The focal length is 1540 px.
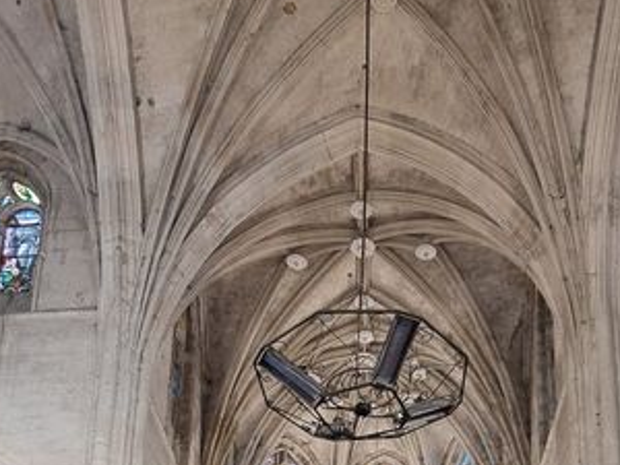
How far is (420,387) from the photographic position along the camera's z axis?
99.3 ft

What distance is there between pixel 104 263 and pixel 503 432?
1017 centimetres

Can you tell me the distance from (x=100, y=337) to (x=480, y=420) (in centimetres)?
1078

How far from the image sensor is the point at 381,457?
32.7m

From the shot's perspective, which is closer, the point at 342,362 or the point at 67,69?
the point at 67,69

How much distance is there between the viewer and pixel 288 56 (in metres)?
21.6

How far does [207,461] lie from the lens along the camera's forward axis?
2714cm

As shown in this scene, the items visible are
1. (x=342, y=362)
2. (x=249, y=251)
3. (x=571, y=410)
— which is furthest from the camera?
(x=342, y=362)

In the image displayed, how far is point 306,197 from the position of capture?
24213 mm

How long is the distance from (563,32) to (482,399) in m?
9.72

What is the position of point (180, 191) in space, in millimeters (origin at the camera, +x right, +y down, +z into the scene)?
(-1782, -572, 21287)

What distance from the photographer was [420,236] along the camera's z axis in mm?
25553

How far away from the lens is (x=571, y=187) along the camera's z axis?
20.4 metres

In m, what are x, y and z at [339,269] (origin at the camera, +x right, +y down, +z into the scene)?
(0.52, 0.65, 26.77)

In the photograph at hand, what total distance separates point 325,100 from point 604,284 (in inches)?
204

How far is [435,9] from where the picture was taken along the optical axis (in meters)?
21.2

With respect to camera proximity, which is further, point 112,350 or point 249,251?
point 249,251

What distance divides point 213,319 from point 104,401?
24.4ft

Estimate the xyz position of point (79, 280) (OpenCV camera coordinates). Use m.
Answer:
(-3.17, 0.65, 21.30)

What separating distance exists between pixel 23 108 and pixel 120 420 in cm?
520

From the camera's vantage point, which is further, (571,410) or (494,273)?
(494,273)

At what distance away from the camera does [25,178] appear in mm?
22427

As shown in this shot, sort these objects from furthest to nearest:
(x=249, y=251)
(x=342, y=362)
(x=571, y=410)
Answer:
(x=342, y=362) → (x=249, y=251) → (x=571, y=410)
